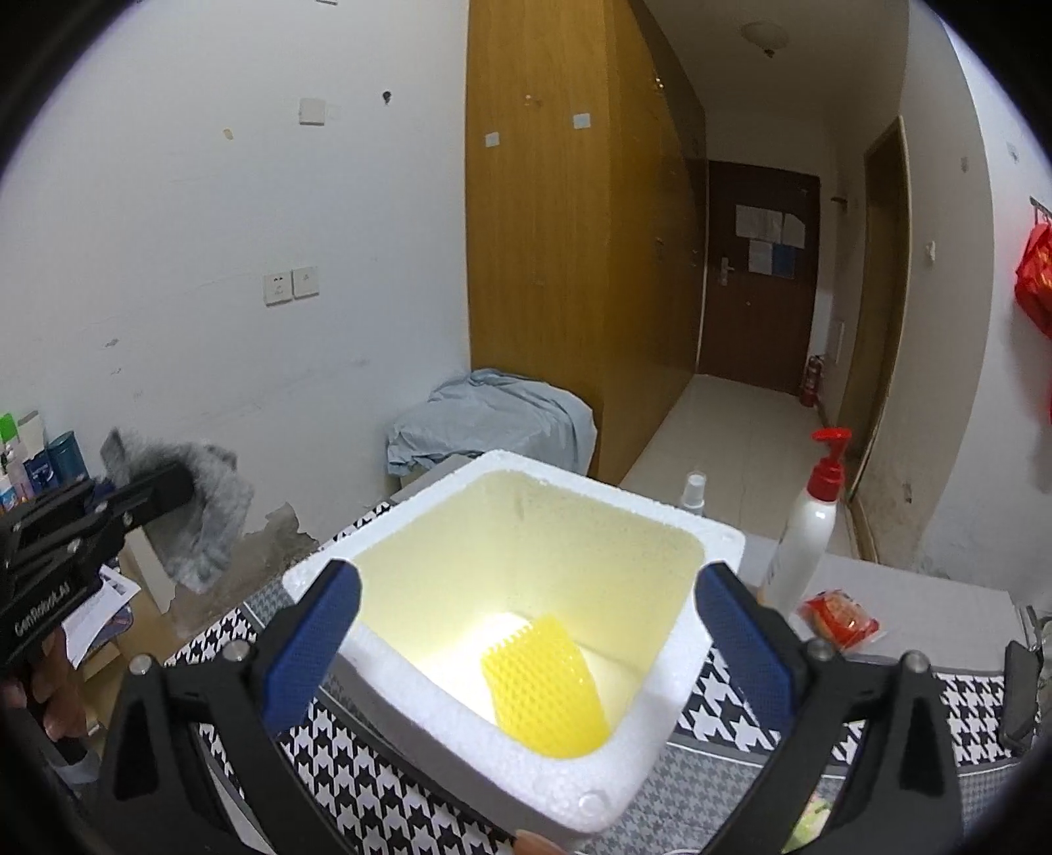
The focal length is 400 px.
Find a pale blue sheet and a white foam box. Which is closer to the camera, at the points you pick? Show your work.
Pale blue sheet: pixel (494, 421), depth ≈ 130.3 cm
White foam box: pixel (461, 717), depth ≈ 11.2 cm
Comparison: 11.2 < 130.3
Closer: white foam box
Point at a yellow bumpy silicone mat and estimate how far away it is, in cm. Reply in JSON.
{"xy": [546, 684], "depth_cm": 23.8}
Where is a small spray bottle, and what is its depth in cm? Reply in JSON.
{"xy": [694, 494], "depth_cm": 31.3}
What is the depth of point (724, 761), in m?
0.199
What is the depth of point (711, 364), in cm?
346.4
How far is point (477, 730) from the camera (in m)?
0.108
